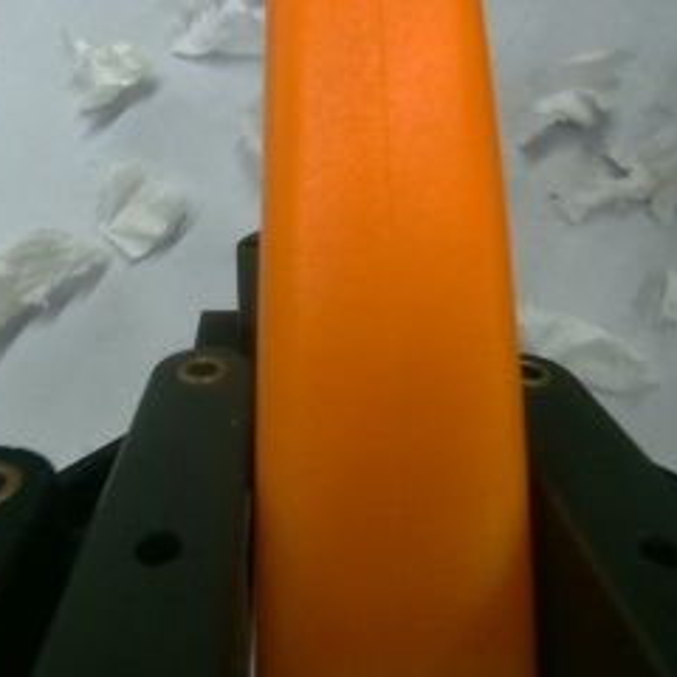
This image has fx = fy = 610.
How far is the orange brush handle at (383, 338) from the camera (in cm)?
7.2
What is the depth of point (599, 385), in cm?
19.5
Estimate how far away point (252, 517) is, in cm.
6.9
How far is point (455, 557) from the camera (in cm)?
6.4
